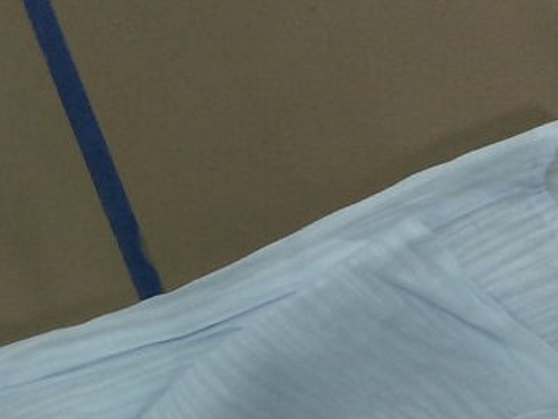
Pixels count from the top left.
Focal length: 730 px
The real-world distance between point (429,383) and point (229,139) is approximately 100 mm.
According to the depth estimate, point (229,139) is 243 mm from the camera.
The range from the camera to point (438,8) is 229 mm.
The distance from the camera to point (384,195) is 230 mm.
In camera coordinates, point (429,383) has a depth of 228 mm.
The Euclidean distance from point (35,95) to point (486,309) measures 167 mm.
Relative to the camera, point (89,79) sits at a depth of 250 mm.
